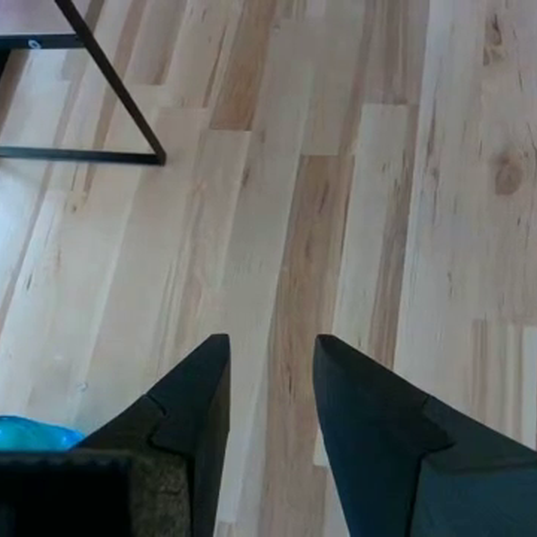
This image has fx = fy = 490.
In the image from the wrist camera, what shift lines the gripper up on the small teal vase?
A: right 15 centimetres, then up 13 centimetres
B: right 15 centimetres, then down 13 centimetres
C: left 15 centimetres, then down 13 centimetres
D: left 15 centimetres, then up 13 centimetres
C: left 15 centimetres, then down 13 centimetres
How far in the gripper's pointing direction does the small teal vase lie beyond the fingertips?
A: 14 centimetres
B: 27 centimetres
A: 14 centimetres
